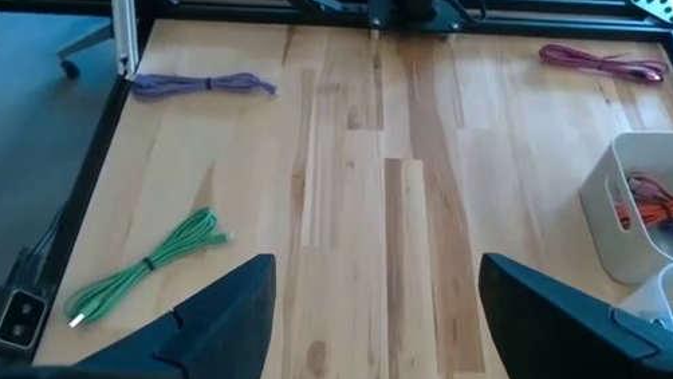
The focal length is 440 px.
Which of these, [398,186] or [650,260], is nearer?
[650,260]

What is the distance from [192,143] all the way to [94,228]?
13.7 centimetres

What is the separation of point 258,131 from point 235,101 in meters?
0.058

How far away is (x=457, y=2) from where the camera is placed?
59.0cm

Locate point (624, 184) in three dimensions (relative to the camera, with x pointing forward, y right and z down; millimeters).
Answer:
(401, 270, -5)

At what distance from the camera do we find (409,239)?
449 millimetres

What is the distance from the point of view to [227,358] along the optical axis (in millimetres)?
72

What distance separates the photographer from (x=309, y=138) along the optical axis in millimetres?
513

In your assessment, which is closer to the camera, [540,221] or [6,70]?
[540,221]

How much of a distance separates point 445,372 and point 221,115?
0.375m

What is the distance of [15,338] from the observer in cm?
35.9

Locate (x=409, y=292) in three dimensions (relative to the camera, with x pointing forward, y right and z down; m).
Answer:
(0.419, 0.071, 0.100)

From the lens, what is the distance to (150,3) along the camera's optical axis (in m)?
0.586

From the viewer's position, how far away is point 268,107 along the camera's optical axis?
21.07 inches

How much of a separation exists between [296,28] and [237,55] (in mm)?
94

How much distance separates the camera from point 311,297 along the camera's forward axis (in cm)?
41.4

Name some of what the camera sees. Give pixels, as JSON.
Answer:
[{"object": "purple cable", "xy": [204, 85]}, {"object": "green cable", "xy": [148, 267]}]

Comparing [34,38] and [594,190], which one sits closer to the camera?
[594,190]
